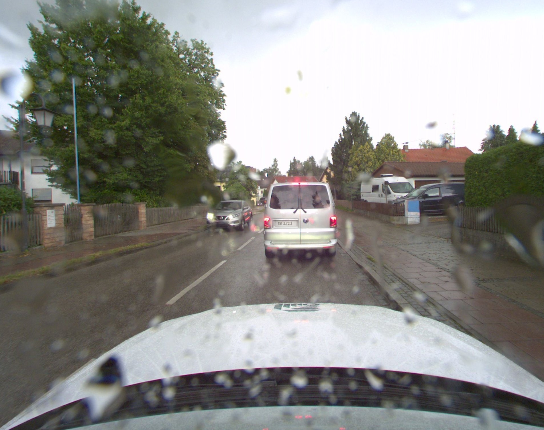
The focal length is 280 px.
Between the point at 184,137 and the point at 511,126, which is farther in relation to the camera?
the point at 511,126

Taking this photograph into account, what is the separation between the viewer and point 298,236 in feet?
21.8

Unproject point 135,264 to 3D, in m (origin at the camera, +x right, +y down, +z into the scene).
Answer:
(-3.32, 1.18, 7.22)

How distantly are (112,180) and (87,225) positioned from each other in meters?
2.63

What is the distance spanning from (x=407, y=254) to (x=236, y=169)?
47.6 meters

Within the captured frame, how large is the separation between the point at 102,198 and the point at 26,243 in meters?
6.62

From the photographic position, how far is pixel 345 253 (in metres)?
7.56

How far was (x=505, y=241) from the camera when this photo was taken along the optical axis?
578cm

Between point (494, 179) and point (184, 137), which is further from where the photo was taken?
point (184, 137)

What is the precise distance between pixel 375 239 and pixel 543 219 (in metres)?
4.99

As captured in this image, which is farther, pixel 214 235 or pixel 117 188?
pixel 117 188

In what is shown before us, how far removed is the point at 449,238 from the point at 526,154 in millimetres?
3878

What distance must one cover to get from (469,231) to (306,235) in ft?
14.8

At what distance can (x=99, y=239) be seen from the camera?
12.0m

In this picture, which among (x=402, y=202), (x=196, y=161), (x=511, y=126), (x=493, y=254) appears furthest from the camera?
(x=511, y=126)

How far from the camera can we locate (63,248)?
9817 millimetres

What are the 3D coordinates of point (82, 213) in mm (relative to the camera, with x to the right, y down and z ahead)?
(-7306, -88, 11452)

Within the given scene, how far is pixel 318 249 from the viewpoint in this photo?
6.58m

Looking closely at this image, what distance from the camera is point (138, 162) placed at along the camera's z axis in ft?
50.4

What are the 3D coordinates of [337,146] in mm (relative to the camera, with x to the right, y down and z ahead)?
(7847, -7962, 31591)

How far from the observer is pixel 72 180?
14.2 metres

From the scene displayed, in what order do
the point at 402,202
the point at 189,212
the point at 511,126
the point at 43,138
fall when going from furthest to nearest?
the point at 511,126 > the point at 189,212 > the point at 43,138 > the point at 402,202

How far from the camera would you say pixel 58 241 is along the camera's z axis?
1022 cm
